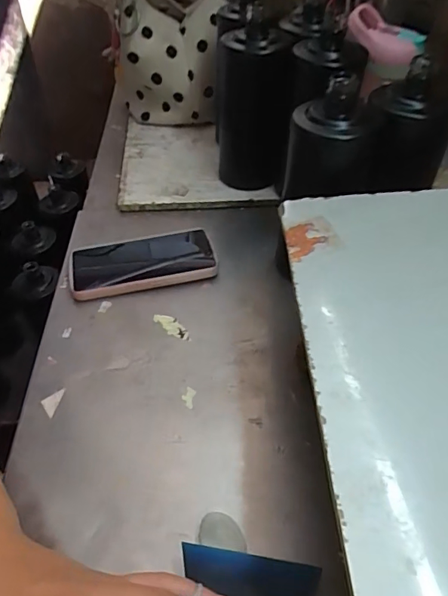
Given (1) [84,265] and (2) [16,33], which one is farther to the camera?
(2) [16,33]

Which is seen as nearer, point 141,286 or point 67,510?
point 67,510

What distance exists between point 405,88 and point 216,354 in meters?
0.291

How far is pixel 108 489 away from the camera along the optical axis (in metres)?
0.351

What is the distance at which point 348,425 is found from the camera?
0.331m

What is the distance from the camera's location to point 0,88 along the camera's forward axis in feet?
4.991

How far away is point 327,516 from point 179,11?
2.024 feet

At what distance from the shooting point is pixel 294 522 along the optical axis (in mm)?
330

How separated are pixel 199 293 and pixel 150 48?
14.42 inches

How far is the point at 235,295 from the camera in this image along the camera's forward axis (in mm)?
499

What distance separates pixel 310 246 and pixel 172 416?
0.184 m

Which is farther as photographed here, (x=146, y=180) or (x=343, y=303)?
(x=146, y=180)

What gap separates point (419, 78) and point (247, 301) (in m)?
0.250

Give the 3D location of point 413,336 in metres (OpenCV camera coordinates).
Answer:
(0.136, 0.028, 0.338)

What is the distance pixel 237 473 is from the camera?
0.360 meters

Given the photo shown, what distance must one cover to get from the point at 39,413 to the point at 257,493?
20.2 centimetres

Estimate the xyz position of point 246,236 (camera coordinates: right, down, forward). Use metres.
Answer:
(0.027, -0.074, 0.569)

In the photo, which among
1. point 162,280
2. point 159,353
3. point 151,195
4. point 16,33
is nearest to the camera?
point 159,353

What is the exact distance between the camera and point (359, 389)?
13.36 inches

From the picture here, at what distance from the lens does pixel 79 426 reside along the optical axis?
391 mm

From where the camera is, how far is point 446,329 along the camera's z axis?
0.332 meters

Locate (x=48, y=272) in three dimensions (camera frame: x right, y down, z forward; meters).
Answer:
(-0.283, -0.040, 0.731)

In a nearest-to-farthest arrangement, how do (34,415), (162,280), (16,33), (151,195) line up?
1. (34,415)
2. (162,280)
3. (151,195)
4. (16,33)
